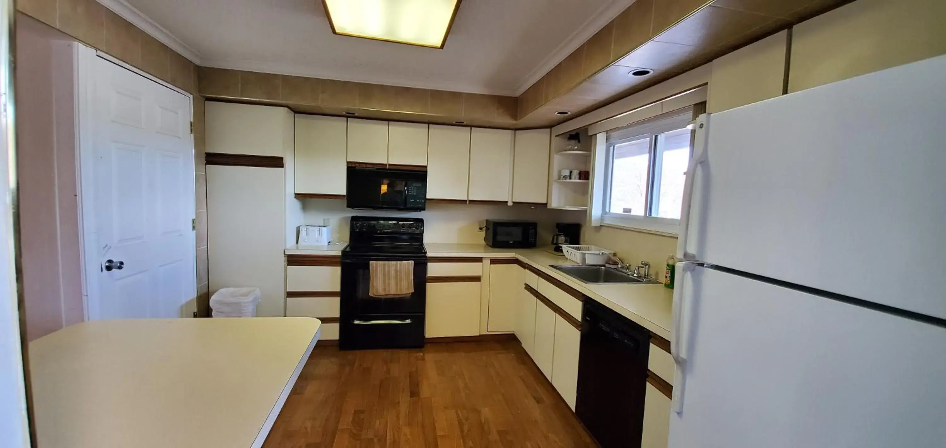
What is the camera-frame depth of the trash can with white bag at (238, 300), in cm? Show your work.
Opposite edges: (209, 301), (259, 301)
Actual size parallel to the image plane ≈ 36.8 cm
Apparent size = 259 - 209 = 50 px
Focal length ≈ 340 px
Depth = focal length · actual size / apparent size = 340 · 36.8 / 50 = 250.2 cm
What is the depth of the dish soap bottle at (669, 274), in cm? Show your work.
Opposite edges: (671, 255), (668, 288)
Actual size parallel to the image plane ≈ 19.1 cm
Apparent size = √((671 - 668)² + (288 - 255)²) = 33 px
Depth = focal length · actual size / apparent size = 340 · 19.1 / 33 = 196.8 cm
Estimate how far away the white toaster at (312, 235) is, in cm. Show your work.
Opposite edges: (297, 234), (330, 236)
Actual size parallel to the image plane ≈ 30.1 cm
Apparent size = √((330 - 297)² + (236 - 234)²) = 33 px
Depth = focal length · actual size / apparent size = 340 · 30.1 / 33 = 310.1 cm
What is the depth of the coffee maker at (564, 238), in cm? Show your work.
Opposite edges: (559, 222), (559, 252)
Actual size parallel to the image plane ≈ 28.0 cm
Apparent size = 252 - 222 = 30 px
Depth = focal length · actual size / apparent size = 340 · 28.0 / 30 = 317.3 cm
